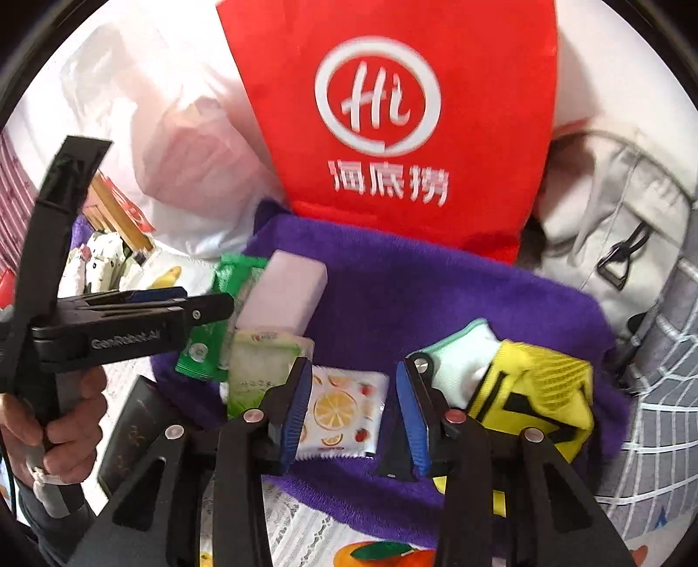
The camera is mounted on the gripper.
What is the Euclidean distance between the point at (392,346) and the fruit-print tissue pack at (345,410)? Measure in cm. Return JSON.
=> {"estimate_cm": 6.6}
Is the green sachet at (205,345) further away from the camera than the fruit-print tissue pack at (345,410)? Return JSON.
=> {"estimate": true}
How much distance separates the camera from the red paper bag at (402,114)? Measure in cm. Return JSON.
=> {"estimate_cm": 13.7}
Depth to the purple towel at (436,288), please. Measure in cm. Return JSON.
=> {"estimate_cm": 21.8}
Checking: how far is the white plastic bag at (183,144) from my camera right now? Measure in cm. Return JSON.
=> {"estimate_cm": 18.3}
